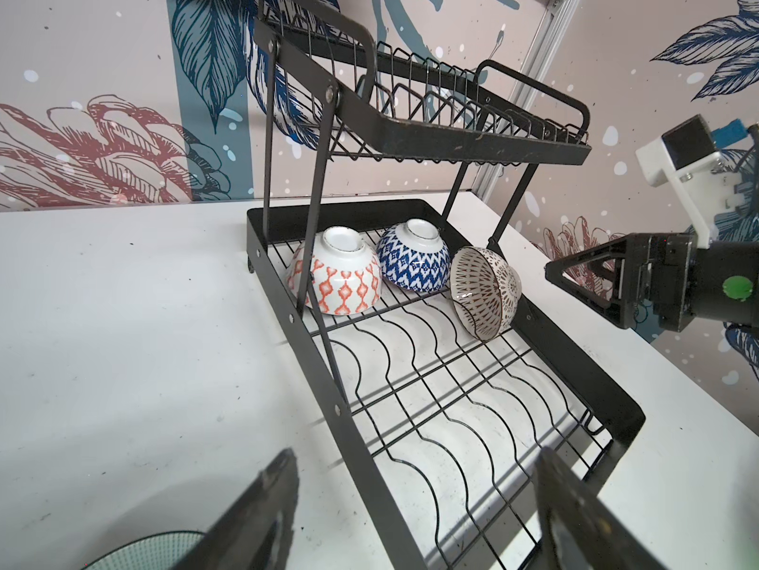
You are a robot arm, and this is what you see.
Q: Pick whichever of the blue-patterned bowl at pixel (413, 256) and the green-patterned bowl at pixel (173, 547) is closer to the fingertips.
A: It would be the green-patterned bowl.
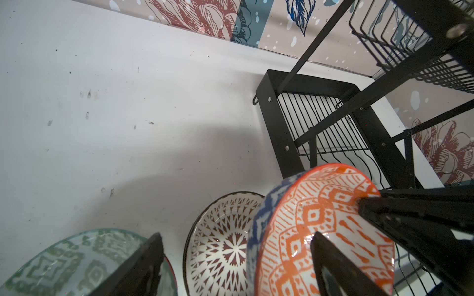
Q: Pick whichever of the patterned bowl at pixel (71, 267) and the dish rack at pixel (323, 123) is closer to the fingertips.
A: It would be the patterned bowl.
